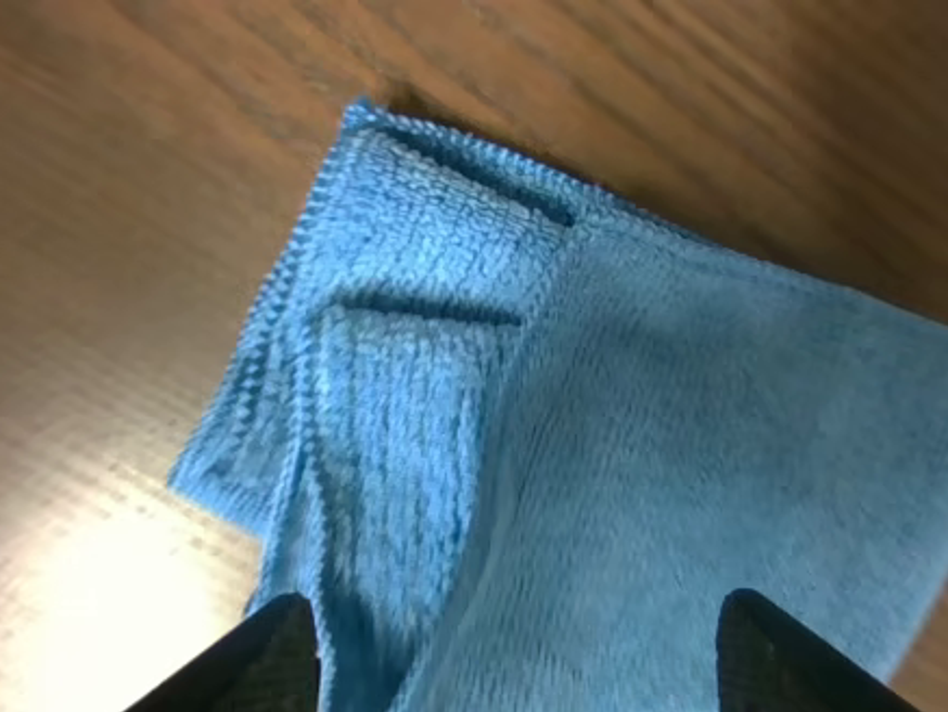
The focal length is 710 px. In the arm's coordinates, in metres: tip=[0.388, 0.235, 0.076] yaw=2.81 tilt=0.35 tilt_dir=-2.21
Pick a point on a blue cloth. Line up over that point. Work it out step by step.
Blue cloth: pixel (565, 424)
Where the gripper would land: (480, 531)
Offset right in the image ≈ 0.018 m
Offset up in the image ≈ 0.022 m
Image right, in the arm's axes = (cos(yaw), sin(yaw)) = (cos(2.81), sin(2.81)) = (-0.946, 0.326)
Image up, in the arm's axes = (-sin(yaw), cos(yaw)) = (-0.326, -0.946)
Move = offset right × image right + offset up × image up = 0.018 × (-0.946, 0.326) + 0.022 × (-0.326, -0.946) = (-0.024, -0.015) m
Goal = tip + move = (0.388, 0.235) + (-0.024, -0.015) = (0.364, 0.220) m
Length of the move = √((-0.024)² + (-0.015)²) = 0.028 m
Lined up before the move (within 0.02 m)? 0.028 ≥ 0.02, so no
